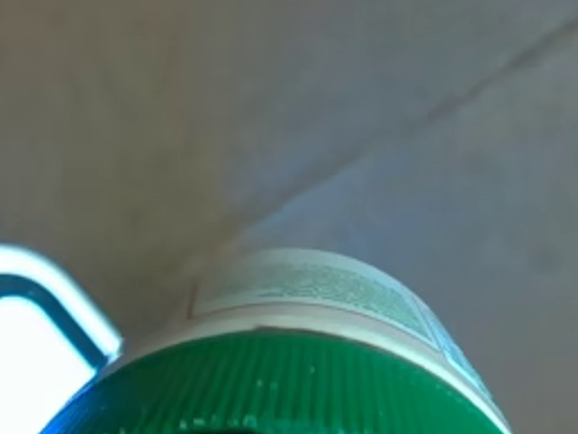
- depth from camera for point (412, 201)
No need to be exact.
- About 20 centimetres from the camera.
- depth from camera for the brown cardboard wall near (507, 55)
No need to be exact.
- About 19 centimetres from the camera.
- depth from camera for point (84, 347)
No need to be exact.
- About 17 centimetres from the camera.
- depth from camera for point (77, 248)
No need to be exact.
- About 24 centimetres from the camera.
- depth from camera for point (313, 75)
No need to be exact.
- About 20 centimetres from the camera.
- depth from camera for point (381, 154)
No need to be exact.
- About 20 centimetres from the camera.
